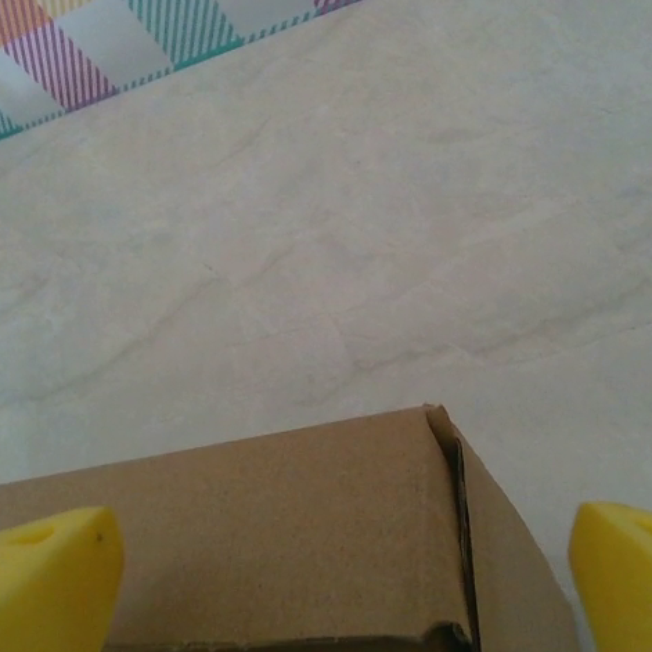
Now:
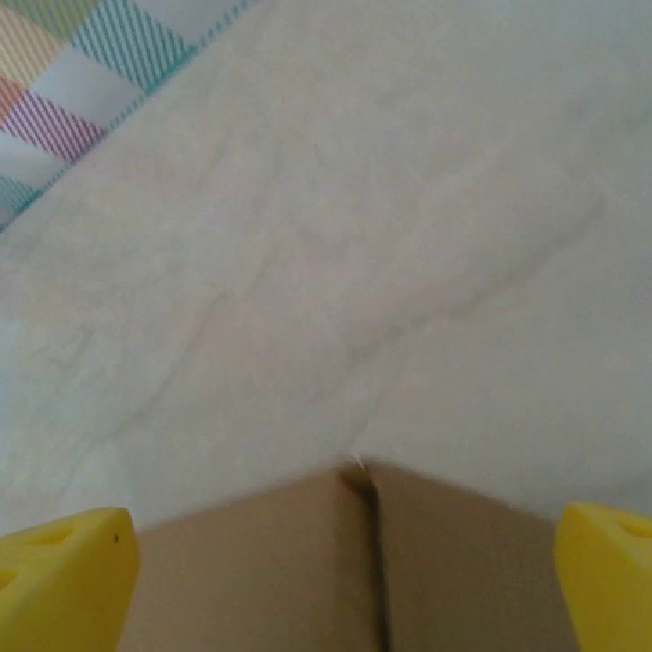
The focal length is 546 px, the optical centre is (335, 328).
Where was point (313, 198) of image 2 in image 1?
[344, 207]
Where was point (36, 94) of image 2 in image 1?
[59, 29]
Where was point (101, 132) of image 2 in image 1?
[113, 89]
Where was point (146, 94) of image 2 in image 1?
[174, 68]
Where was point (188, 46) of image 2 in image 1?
[236, 37]
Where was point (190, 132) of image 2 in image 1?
[218, 114]
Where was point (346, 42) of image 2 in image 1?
[411, 76]
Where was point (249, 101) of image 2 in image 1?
[293, 102]
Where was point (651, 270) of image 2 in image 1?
out of view
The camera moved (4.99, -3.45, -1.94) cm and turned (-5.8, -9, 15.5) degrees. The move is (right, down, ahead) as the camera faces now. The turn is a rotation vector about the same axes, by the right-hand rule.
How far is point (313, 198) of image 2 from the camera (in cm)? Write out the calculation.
Same point in image 1: (344, 207)
Lens distortion: small
Without the rotation = (344, 207) rotated by (5.8, 9, -15.5) degrees = (389, 137)
Disparity in x = 389 − 313 = 76 px
Pixels from centre = 389 − 335 = 54 px
Depth = (focal length × move right − pixels from centre × move ahead) / disparity = (546 × 4.99 − 54 × (-1.94)) / 76 = (2724.54 − (-104.76)) / 76 = 2829.3 / 76 = 37.2 cm
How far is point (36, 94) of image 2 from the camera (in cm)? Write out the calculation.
Same point in image 1: (59, 29)
Lens distortion: small
Without the rotation = (59, 29) rotated by (5.8, 9, -15.5) degrees = (74, 53)
Disparity in y = 53 − 94 = -41 px
Pixels from centre = 53 − 328 = -275 px
Depth = (focal length × move down − pixels from centre × move ahead) / disparity = (546 × (-3.45) − (-275) × (-1.94)) / (-41) = (-1883.7 − 533.5) / (-41) = -2417.2 / (-41) = 59.0 cm
